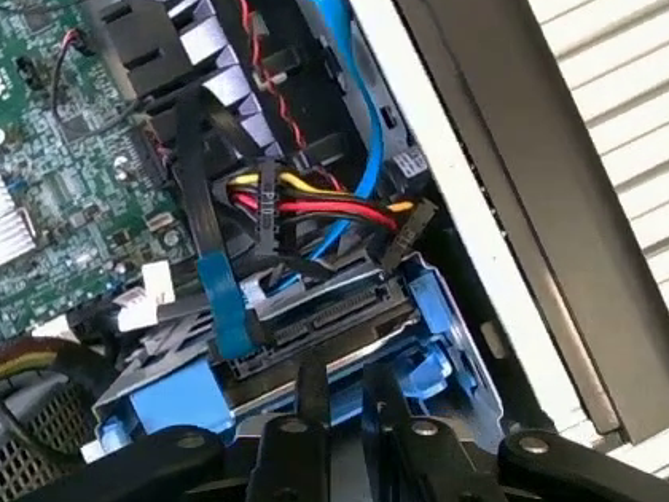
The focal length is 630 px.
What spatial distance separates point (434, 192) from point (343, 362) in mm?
61

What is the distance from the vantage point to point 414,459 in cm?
10.2

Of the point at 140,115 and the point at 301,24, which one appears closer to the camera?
the point at 301,24

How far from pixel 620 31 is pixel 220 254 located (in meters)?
0.301

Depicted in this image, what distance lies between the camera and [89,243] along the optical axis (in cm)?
32.3

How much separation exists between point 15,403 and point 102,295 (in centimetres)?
7.1

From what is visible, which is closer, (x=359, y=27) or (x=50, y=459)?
(x=359, y=27)

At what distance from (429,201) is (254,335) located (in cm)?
6.5

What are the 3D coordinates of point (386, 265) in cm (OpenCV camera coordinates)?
(1.5, 0.4, 18.4)

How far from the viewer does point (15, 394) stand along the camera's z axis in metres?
0.296

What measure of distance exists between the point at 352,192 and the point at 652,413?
0.402 ft

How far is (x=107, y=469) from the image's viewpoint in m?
0.094

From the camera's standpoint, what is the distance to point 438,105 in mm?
175

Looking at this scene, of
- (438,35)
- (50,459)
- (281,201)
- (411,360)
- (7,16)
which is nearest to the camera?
(281,201)

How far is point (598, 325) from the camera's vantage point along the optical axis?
184 mm

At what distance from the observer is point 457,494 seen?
0.293 feet

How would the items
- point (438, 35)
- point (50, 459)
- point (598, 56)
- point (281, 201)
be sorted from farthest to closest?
point (598, 56) > point (50, 459) > point (438, 35) > point (281, 201)

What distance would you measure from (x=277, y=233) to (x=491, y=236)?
0.212 feet

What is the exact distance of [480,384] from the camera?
213 millimetres

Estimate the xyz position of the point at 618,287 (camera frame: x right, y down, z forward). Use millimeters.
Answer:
(81, 10, 185)

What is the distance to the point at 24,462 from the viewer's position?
0.247 metres

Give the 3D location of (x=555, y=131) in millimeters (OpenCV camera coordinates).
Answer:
(62, -34, 178)
